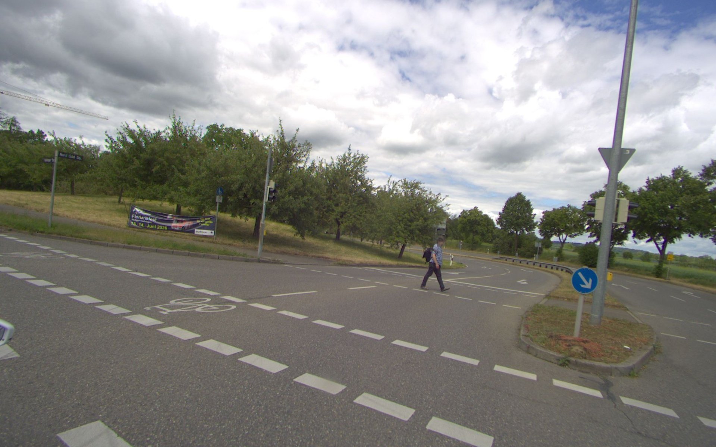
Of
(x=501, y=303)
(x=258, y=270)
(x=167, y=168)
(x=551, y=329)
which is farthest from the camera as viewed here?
(x=167, y=168)

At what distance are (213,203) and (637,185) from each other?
138 ft

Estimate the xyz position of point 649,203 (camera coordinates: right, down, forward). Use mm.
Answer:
(30656, -3088, 38881)

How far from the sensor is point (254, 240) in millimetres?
21355

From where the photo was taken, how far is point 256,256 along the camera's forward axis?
50.5ft

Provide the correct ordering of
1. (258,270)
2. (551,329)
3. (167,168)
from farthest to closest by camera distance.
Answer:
(167,168)
(258,270)
(551,329)

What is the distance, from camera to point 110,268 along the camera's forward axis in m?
8.40

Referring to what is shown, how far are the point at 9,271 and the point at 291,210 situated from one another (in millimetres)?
14496

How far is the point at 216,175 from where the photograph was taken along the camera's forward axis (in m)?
18.6

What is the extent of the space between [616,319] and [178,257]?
1310 cm

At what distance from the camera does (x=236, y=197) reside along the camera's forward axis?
18.4 m

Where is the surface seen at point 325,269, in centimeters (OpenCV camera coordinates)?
(-141, 144, 1521)

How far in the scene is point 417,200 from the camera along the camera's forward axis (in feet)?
91.4

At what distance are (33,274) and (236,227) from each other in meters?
20.1

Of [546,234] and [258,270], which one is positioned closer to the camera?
[258,270]

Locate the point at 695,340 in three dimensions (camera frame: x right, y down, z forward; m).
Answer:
(7.92, 2.42, 8.68)

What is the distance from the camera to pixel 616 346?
615 centimetres

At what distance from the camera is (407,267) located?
2378cm

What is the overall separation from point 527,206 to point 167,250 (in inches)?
2653

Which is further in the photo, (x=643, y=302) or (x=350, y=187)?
(x=350, y=187)

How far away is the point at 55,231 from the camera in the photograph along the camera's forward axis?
1265 cm

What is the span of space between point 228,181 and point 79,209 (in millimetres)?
12724

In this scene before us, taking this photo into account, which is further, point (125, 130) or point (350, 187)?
point (350, 187)
